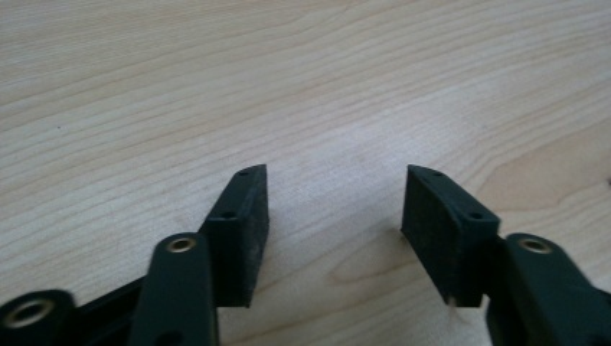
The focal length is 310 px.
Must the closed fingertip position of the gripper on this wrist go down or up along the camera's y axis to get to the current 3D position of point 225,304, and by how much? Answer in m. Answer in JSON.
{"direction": "down", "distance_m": 0.025}

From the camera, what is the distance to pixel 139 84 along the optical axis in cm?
14.4

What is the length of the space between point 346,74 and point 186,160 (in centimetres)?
8.5

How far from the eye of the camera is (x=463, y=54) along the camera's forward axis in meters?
0.163

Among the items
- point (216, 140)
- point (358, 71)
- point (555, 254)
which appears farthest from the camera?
point (358, 71)

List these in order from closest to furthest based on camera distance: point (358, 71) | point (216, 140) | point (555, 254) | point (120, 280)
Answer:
point (555, 254)
point (120, 280)
point (216, 140)
point (358, 71)

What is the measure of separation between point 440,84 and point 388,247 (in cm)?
8.7

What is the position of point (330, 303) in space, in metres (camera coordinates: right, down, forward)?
(0.008, 0.043, 0.104)

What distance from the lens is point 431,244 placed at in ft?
0.266

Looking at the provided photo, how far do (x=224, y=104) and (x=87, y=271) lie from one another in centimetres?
8.2

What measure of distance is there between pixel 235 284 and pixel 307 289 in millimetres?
38

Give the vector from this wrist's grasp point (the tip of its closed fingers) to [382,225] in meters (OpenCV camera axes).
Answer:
(0.019, 0.012, 0.004)

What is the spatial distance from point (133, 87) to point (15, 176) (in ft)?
0.188

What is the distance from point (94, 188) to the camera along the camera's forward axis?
0.119 metres

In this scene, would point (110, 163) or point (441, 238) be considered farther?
point (110, 163)

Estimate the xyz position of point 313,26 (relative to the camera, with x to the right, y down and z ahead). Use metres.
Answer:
(0.004, -0.079, 0.168)

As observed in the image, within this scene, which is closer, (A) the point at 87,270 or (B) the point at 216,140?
(A) the point at 87,270

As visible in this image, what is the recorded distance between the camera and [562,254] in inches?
2.44

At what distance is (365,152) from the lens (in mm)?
132

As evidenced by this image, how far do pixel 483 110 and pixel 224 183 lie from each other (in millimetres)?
122

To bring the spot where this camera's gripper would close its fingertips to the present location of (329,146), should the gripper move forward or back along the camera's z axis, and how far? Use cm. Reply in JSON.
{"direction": "forward", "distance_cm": 1.9}

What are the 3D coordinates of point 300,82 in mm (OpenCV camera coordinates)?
(-3, -43, 148)

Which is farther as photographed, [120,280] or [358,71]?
[358,71]

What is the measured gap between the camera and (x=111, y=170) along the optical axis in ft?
0.404

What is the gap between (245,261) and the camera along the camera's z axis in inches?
2.91

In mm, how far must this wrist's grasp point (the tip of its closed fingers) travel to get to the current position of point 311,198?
11

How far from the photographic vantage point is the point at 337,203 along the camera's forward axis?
120 mm
